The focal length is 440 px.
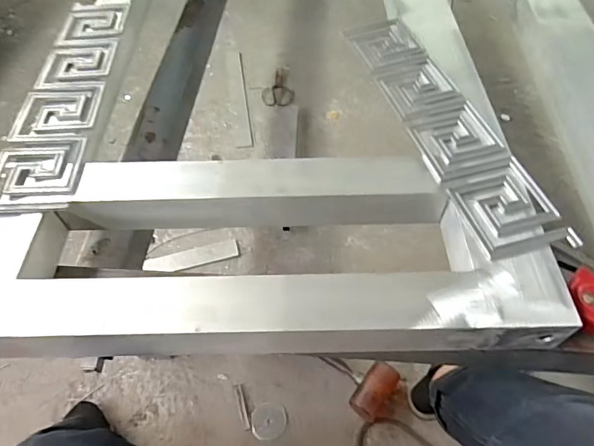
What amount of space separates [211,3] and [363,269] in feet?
2.79

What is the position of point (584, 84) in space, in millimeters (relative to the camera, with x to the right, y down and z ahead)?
(466, -225, 707)

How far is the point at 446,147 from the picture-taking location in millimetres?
630

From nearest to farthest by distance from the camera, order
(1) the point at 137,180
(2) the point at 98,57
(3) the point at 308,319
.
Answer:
1. (3) the point at 308,319
2. (1) the point at 137,180
3. (2) the point at 98,57

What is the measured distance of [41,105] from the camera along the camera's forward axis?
27.70 inches

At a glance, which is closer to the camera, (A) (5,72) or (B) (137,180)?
(B) (137,180)

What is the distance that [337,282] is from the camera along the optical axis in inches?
19.73

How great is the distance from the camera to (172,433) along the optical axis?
88.3 centimetres

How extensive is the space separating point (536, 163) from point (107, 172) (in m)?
1.36

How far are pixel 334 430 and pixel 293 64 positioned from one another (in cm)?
122.4

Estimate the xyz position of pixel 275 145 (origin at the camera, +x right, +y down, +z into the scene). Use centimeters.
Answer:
(-6.6, -24.1, 136.0)

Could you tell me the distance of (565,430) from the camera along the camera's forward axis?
465 mm

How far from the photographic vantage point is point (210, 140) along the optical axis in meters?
1.38

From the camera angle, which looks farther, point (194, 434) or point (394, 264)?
point (394, 264)

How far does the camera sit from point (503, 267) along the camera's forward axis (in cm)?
51.3

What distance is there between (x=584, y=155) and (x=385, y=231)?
0.55 meters

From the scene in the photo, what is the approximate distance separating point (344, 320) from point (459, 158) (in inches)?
11.93

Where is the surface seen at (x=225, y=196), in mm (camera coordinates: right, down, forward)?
(-99, -38, 607)

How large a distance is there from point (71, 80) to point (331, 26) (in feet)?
3.87

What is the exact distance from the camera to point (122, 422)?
0.90 meters

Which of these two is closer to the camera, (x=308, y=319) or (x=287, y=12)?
(x=308, y=319)

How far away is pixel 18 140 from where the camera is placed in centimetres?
65.2

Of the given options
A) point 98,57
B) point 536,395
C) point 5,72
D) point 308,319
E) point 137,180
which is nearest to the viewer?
point 308,319
